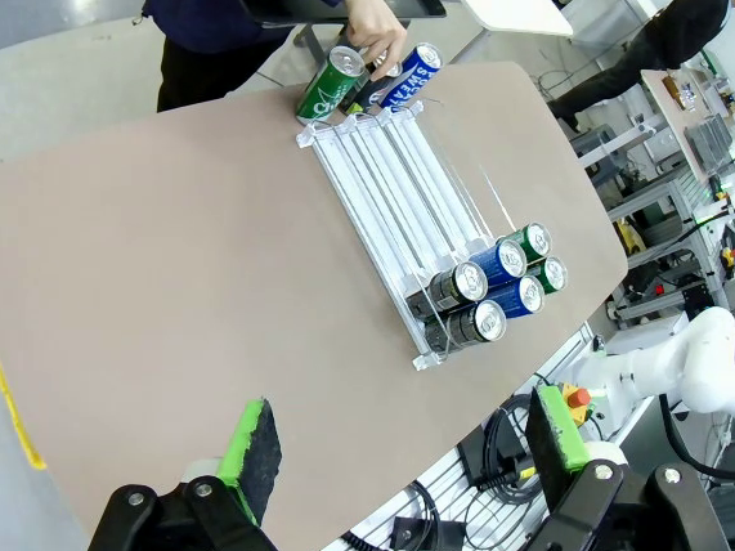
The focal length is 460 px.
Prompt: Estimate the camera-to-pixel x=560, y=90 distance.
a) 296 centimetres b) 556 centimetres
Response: a

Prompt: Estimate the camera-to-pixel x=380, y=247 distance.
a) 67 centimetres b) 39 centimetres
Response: a

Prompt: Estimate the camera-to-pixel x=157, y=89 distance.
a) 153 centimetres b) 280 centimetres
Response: a

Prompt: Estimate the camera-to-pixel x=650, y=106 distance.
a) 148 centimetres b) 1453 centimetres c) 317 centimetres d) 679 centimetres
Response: c

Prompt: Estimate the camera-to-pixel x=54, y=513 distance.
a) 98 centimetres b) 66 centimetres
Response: a

